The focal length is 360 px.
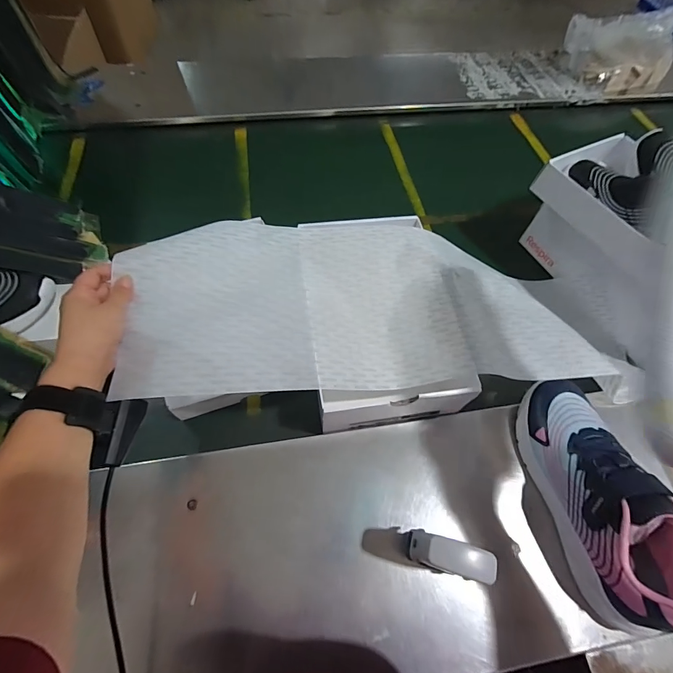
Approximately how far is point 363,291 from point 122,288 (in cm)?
29.8

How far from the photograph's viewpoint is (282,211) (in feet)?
3.29

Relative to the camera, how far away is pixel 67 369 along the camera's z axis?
0.32m

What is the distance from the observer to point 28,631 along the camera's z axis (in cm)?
22.5

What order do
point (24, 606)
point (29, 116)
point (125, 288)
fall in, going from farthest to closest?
1. point (29, 116)
2. point (125, 288)
3. point (24, 606)

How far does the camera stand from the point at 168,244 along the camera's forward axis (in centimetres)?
43.5

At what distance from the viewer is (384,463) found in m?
0.47

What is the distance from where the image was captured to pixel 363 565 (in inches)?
15.93

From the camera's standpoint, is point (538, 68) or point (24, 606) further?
point (538, 68)

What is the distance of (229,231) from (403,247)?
244 millimetres

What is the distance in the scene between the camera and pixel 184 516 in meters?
0.44

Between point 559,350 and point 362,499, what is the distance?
332 mm

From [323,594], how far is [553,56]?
1508mm

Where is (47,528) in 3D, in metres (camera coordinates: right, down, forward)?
(-0.210, 0.140, 0.259)

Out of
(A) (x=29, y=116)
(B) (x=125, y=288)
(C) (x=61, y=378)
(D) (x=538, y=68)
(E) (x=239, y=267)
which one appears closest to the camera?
(C) (x=61, y=378)

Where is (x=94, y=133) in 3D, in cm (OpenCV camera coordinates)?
(-56.1, -46.9, 82.4)

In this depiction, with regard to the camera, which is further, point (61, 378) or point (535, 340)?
point (535, 340)

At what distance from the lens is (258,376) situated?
15.77 inches

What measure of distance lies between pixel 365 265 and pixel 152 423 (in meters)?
0.36

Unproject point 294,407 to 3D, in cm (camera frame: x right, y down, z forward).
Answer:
(-6.2, 10.6, 52.7)

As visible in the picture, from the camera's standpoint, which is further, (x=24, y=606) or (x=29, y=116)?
(x=29, y=116)

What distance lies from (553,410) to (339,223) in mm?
390

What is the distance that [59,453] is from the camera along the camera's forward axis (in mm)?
284
